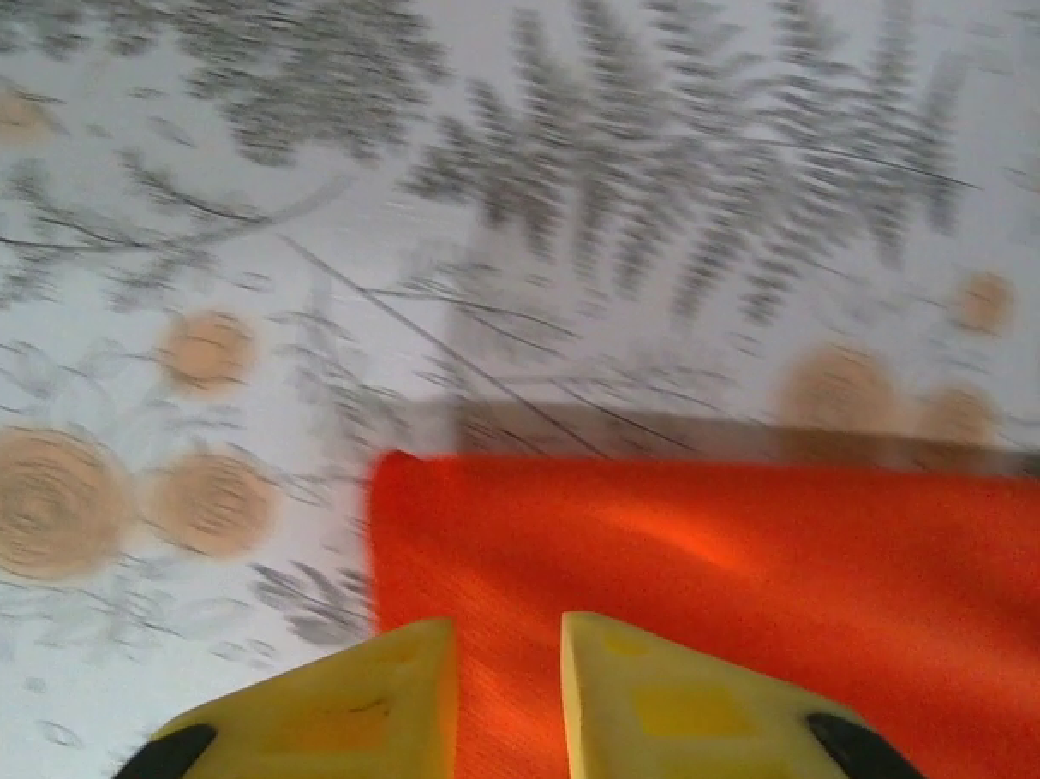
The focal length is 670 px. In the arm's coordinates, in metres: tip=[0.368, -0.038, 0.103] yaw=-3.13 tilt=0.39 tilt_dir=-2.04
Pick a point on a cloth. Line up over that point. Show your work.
Cloth: pixel (874, 588)
Going straight down, the gripper lands at: (452, 516)
Offset right in the picture: about 0.120 m
Offset up in the picture: about -0.029 m
Picture right, in the arm's axes = (cos(yaw), sin(yaw)) = (cos(-3.13), sin(-3.13)) = (-1.000, -0.012)
Picture up, in the arm's axes = (-sin(yaw), cos(yaw)) = (0.012, -1.000)
Move = offset right * picture right + offset up * picture up = 0.120 * (-1.000, -0.012) + (-0.029) * (0.012, -1.000) = (-0.120, 0.028) m
New position = tip + move = (0.368, -0.038) + (-0.120, 0.028) = (0.248, -0.010) m
Distance to move = sqrt((-0.120)^2 + 0.028^2) = 0.123 m
Lined up before the move (within 0.02 m)? 0.123 >= 0.02, so no
